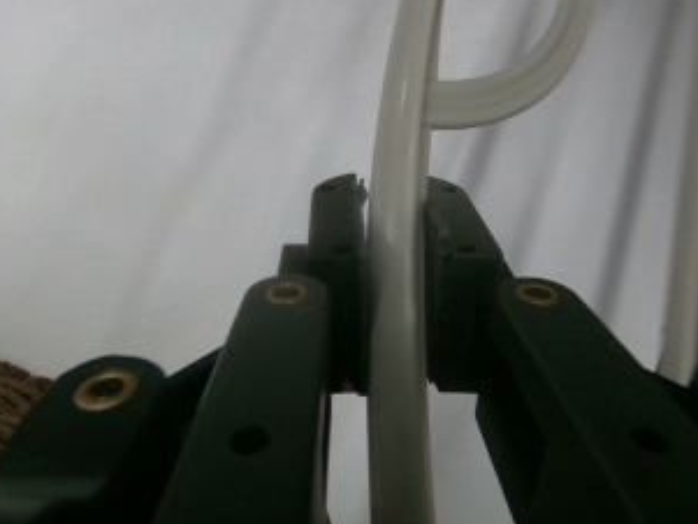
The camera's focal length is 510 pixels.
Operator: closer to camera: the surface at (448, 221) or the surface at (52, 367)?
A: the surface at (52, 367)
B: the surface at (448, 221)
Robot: B: the surface at (448, 221)
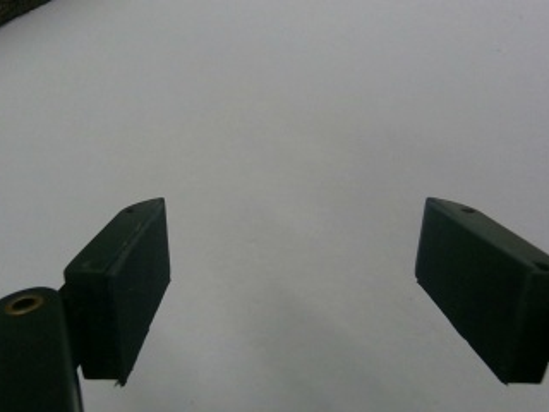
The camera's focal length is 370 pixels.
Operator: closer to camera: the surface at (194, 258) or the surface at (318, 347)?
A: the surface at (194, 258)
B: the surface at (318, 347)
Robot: B: the surface at (318, 347)
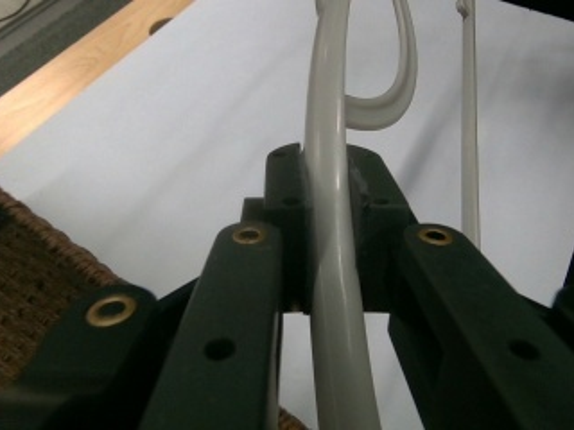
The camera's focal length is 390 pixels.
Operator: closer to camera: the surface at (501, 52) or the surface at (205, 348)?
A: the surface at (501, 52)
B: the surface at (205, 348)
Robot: B: the surface at (205, 348)
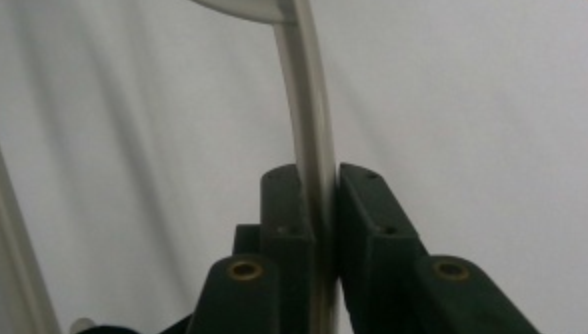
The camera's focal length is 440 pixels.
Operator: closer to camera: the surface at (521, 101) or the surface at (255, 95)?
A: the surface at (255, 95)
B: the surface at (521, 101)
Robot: A: the surface at (255, 95)
